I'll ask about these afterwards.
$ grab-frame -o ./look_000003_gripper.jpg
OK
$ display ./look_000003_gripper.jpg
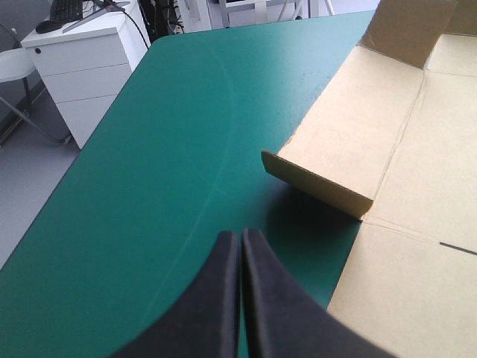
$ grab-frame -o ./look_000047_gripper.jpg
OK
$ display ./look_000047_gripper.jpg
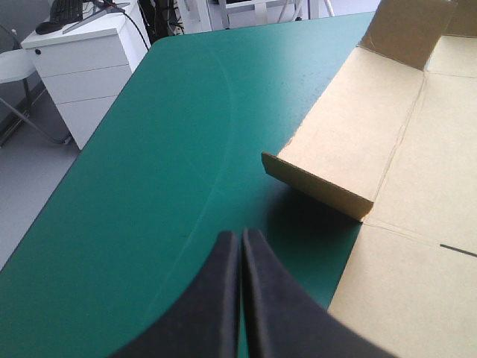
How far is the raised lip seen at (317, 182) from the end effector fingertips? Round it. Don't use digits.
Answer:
Eight inches
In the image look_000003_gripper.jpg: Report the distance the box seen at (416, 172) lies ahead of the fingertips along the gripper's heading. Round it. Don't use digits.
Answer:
Nine inches
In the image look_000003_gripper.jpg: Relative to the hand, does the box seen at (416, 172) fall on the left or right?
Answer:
Right
